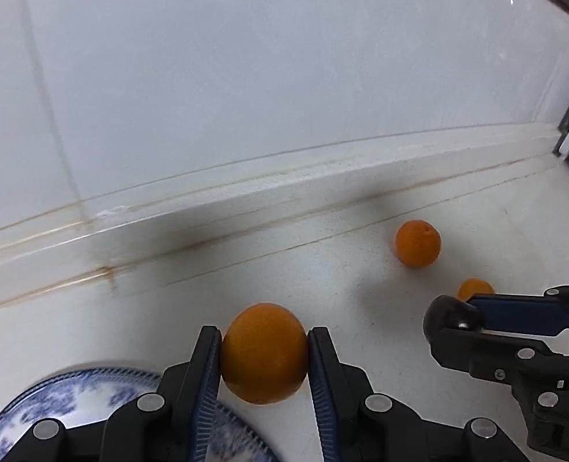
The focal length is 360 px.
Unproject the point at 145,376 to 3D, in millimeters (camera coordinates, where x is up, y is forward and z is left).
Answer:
(-89, 193, 85)

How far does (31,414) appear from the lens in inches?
6.33

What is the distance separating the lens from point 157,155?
221 millimetres

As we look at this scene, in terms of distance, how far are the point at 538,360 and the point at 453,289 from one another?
19.6cm

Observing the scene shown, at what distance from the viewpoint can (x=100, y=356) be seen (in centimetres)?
20.8

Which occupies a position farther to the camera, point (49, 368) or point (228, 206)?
point (228, 206)

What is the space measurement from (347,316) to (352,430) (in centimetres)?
18.7

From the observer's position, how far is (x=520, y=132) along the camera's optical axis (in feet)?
1.356

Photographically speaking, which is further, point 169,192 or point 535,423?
point 169,192

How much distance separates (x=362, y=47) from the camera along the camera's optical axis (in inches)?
8.89

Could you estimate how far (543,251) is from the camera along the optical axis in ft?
1.092

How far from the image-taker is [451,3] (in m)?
0.220

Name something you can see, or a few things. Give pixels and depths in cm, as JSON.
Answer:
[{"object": "dark fruit", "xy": [452, 316], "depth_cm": 15.3}, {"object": "blue-and-white plate", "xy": [59, 394], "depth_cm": 17.4}]

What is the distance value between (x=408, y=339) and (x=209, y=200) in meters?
0.182

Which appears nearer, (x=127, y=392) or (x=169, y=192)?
(x=127, y=392)

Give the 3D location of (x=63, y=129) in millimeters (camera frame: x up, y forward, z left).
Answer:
(62, 173, 128)

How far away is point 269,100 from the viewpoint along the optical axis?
229 millimetres

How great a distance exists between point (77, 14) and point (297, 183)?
0.664 ft
